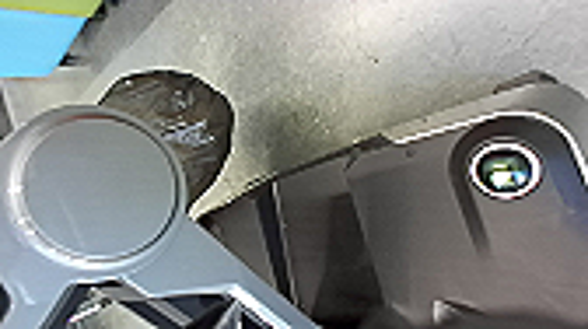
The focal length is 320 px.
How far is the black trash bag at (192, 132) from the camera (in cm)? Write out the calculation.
Real span ≈ 21.5 cm
Endpoints: (140, 74), (222, 166)
Span in the image = √((222 - 140)² + (166 - 74)²) = 123 px
Distance = focal length · real span / span in the image = 320 · 21.5 / 123 = 55.9 cm
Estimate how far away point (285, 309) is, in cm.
32.6
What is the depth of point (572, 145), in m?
0.26
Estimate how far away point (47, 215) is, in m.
0.22
